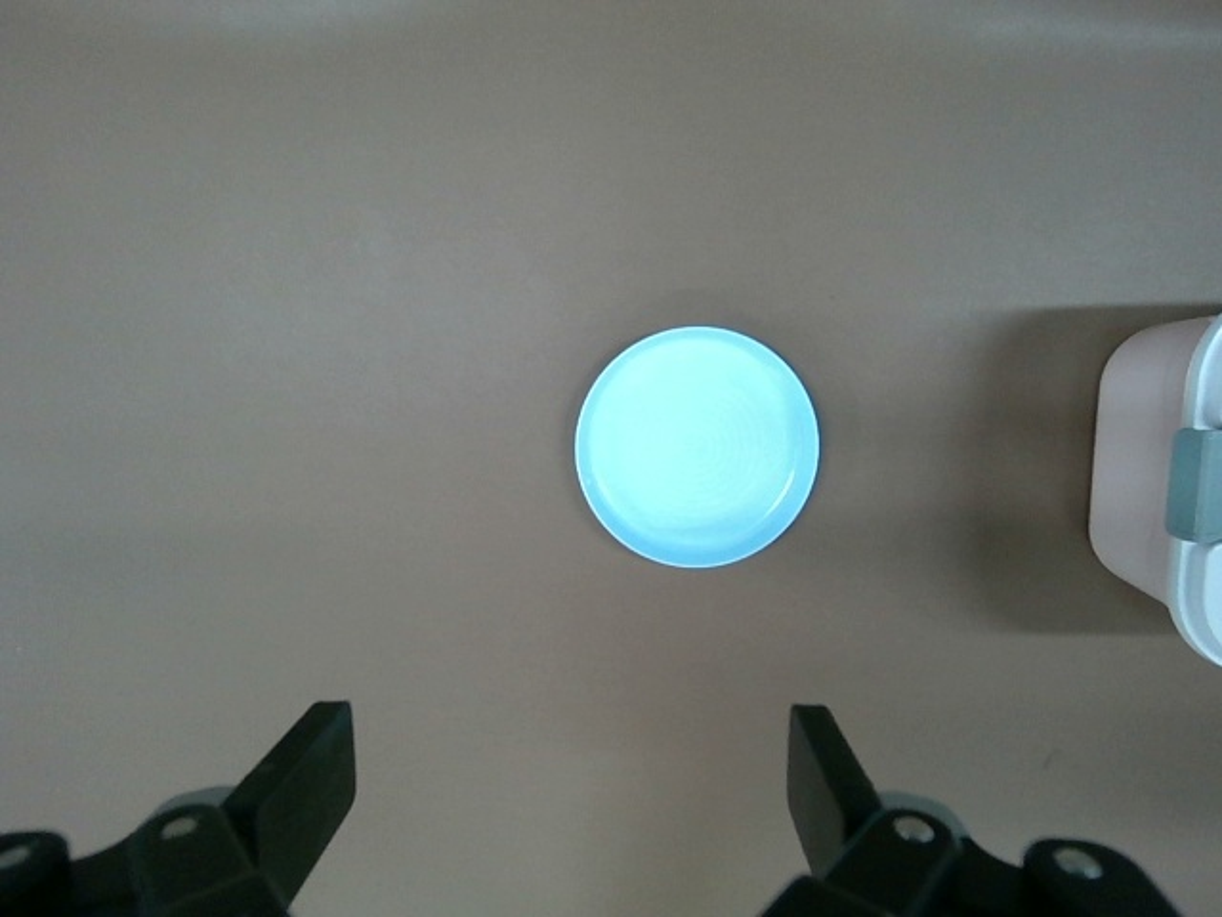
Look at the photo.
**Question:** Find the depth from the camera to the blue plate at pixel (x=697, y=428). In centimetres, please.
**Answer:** Somewhere near 57.7 cm.

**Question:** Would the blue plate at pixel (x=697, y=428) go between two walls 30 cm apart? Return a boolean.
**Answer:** true

